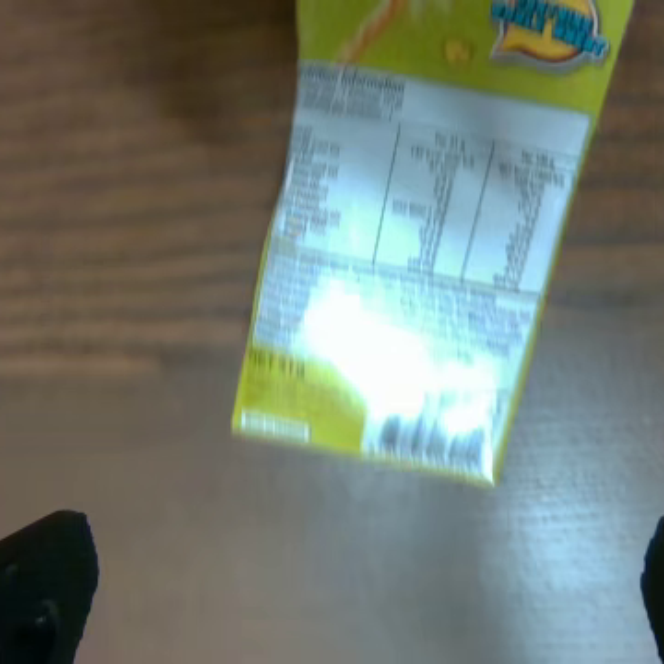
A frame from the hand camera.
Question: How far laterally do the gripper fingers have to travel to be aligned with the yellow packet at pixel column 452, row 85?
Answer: Maybe 2.1 centimetres to the right.

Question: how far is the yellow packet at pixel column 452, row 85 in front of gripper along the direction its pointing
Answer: Something like 7.7 centimetres.

